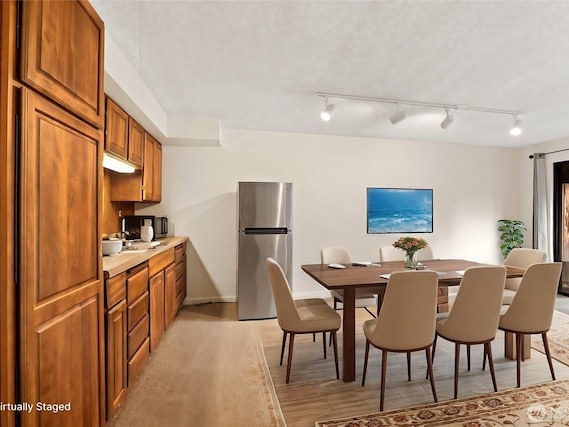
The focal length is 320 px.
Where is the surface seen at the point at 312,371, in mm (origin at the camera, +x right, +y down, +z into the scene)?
(235, 1301, 2595)

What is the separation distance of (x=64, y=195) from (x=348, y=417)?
6.49ft

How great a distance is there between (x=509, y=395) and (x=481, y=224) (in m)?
3.95

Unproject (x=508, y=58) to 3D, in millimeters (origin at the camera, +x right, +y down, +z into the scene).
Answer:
(1754, -1213, 2392)

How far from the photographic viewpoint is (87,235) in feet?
4.70

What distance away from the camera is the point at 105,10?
198 centimetres

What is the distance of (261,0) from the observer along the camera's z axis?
183 centimetres

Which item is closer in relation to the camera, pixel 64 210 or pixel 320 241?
pixel 64 210

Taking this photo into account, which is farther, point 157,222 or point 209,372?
point 157,222

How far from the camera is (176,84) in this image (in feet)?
10.1

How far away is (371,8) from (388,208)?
362 cm

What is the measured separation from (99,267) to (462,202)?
5540 millimetres

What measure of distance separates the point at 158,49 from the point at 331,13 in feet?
4.32

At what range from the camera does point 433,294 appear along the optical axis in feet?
6.55

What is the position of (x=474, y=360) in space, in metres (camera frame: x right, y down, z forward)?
(1.69, 1.30, 2.72)

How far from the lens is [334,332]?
8.24ft

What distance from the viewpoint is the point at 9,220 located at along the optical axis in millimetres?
998

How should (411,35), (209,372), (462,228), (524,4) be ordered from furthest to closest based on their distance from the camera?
(462,228), (209,372), (411,35), (524,4)

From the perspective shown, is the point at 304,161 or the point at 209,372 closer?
the point at 209,372

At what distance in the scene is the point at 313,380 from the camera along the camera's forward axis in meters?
2.45

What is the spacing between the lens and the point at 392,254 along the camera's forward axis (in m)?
3.76

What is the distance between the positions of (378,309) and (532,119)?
10.5 ft

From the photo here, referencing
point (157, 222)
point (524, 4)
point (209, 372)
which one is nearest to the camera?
point (524, 4)
